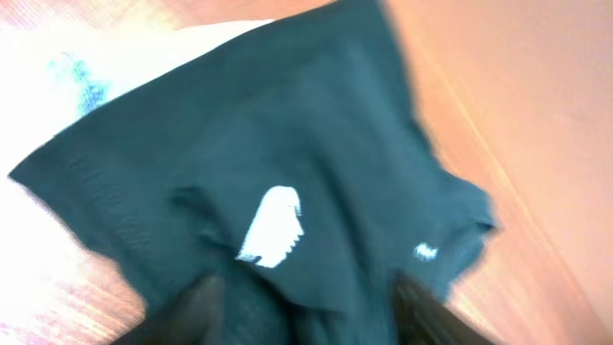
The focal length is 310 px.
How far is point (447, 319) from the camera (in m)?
0.063
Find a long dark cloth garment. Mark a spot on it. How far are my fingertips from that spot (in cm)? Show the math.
Where the fingertips would meet: at (303, 283), depth ≈ 9.5 cm
Long dark cloth garment: at (275, 125), depth ≈ 17.3 cm
Ahead = object depth - fingertip depth = 17.3 - 9.5 = 7.8 cm
Right of the fingertips ≈ -1.7 cm
Down from the fingertips ≈ -6.1 cm
Distance = √(ahead² + right² + down²) = √(7.8² + (-1.7)² + (-6.1)²) = 10.0 cm
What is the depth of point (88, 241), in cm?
15.1
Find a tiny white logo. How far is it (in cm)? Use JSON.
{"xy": [424, 252], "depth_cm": 21.1}
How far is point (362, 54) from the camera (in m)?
0.220
